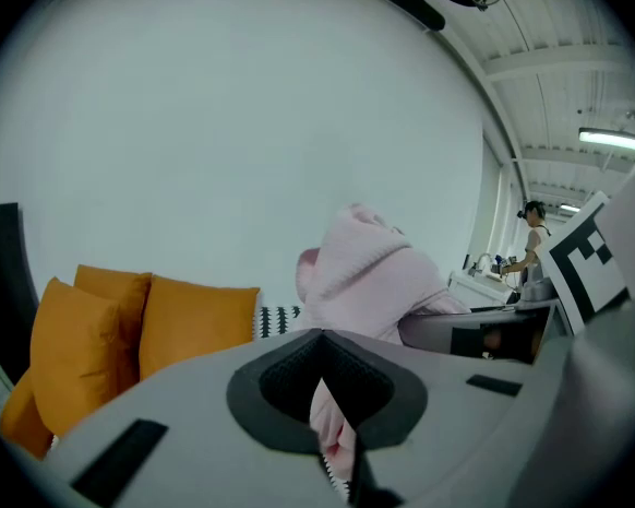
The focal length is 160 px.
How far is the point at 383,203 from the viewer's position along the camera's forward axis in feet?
2.194

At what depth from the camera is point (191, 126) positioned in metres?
0.348

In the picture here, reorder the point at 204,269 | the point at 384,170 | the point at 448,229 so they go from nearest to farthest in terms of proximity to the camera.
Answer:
the point at 204,269 → the point at 384,170 → the point at 448,229

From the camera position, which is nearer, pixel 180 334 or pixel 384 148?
pixel 180 334

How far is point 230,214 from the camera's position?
0.484 m

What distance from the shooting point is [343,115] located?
1.612 feet

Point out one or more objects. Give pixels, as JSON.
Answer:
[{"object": "cloth", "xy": [367, 283]}]

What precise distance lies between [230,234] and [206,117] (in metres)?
0.383

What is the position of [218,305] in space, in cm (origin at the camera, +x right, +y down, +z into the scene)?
(-30.8, 16.2, 46.1)

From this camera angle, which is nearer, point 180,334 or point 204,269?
point 180,334

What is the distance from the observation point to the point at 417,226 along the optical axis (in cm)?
78.5

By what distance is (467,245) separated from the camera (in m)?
1.106

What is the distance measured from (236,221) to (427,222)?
3.033ft

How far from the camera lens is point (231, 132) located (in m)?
0.402

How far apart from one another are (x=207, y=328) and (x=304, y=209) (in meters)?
0.484

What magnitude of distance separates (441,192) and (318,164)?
755 mm

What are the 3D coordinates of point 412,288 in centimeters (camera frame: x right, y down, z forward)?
(7.5, 2.8, 11.8)

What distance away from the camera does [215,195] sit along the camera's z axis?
44.8 centimetres
